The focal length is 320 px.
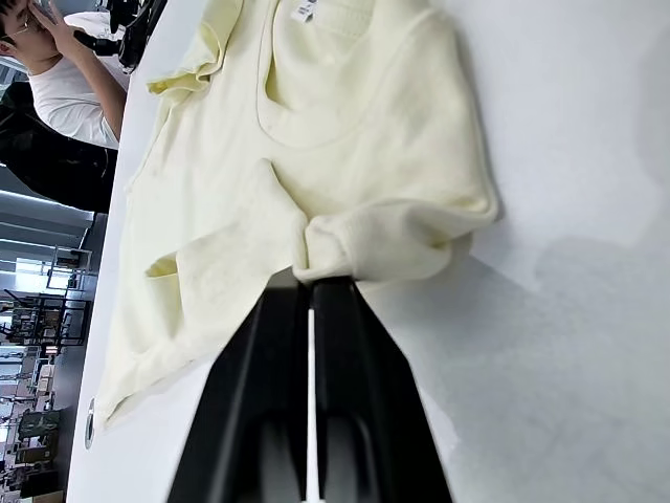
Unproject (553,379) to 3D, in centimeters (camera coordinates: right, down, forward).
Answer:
(6.1, 3.2, 8.9)

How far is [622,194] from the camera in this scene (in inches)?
3.35

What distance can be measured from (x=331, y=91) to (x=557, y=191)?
0.395 feet

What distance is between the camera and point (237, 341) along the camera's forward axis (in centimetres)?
6.6

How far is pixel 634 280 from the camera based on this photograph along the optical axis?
0.265 feet

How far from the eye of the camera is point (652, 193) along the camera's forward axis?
0.265 feet

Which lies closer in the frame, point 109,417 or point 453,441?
point 453,441

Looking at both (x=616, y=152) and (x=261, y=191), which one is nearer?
(x=616, y=152)

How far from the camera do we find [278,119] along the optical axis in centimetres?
20.0

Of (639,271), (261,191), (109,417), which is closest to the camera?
(639,271)

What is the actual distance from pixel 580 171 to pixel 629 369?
0.055 meters

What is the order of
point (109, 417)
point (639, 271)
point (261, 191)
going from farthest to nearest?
1. point (109, 417)
2. point (261, 191)
3. point (639, 271)

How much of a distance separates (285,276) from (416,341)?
0.202 ft

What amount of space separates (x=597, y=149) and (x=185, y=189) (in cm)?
31.6

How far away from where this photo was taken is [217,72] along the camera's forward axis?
0.305 meters

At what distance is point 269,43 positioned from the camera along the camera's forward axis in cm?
23.5

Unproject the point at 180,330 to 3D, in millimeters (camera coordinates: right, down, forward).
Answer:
(-118, 50, 244)

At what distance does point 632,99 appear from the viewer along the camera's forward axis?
8.6 cm

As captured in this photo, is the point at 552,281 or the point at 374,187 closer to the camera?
the point at 552,281

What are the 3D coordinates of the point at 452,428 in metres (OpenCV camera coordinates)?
(0.039, 0.053, 0.103)

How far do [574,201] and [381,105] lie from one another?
0.257ft

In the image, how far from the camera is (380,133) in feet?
0.423
